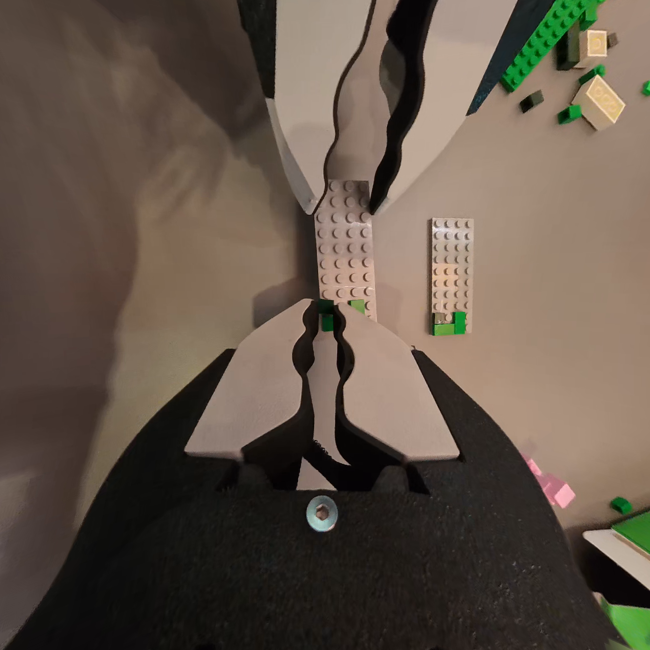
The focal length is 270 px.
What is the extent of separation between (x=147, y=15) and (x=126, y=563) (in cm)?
23.8

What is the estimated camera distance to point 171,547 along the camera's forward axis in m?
0.045

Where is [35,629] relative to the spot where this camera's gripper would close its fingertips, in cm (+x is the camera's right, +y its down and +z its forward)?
(-4.3, 5.4, -10.3)

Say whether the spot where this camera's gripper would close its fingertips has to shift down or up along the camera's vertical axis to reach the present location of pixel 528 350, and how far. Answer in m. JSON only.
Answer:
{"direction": "down", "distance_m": 0.029}

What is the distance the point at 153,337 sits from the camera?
16.1 centimetres

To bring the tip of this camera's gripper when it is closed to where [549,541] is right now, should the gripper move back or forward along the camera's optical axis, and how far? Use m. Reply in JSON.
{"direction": "back", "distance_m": 0.094}

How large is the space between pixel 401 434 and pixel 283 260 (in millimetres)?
132

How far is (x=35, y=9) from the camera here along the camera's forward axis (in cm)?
13.8

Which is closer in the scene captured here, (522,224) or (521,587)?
(521,587)

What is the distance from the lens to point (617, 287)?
22.4cm

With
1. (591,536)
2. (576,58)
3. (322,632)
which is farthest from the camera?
(591,536)

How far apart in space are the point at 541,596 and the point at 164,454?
7.3cm

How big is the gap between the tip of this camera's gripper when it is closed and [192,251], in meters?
0.087

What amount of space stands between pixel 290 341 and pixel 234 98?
155 mm

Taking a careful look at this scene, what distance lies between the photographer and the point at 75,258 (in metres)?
0.150

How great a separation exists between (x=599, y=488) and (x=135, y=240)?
0.405 metres

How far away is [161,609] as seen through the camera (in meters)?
0.039

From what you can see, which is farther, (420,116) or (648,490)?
(648,490)

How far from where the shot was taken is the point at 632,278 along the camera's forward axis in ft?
0.741

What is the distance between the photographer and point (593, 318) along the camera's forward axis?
0.222 metres

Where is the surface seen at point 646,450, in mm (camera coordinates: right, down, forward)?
(289, 113, 245)

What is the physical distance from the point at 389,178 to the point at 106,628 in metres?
0.152

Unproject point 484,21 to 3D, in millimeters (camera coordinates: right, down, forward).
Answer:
(49, -94, 84)

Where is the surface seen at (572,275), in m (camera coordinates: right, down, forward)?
(0.194, -0.039, 0.214)

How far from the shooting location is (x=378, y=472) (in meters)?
0.069

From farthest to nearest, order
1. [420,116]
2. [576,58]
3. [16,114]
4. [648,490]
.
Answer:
[648,490] > [576,58] > [16,114] > [420,116]

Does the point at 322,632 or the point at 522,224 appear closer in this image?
the point at 322,632
